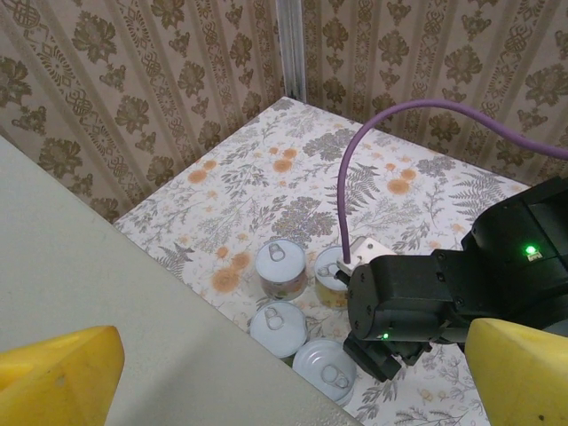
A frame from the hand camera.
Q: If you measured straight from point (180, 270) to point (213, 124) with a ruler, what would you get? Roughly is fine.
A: roughly 36 centimetres
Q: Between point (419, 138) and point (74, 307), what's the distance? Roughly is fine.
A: Roughly 78 centimetres in a straight line.
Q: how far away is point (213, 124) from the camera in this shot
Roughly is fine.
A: Approximately 78 centimetres.
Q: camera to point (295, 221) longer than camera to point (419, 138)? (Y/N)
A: N
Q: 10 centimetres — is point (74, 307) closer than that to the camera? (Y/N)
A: N
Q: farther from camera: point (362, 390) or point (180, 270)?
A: Farther: point (180, 270)
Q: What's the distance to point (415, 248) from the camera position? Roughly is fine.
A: The camera is 57 centimetres from point (415, 248).
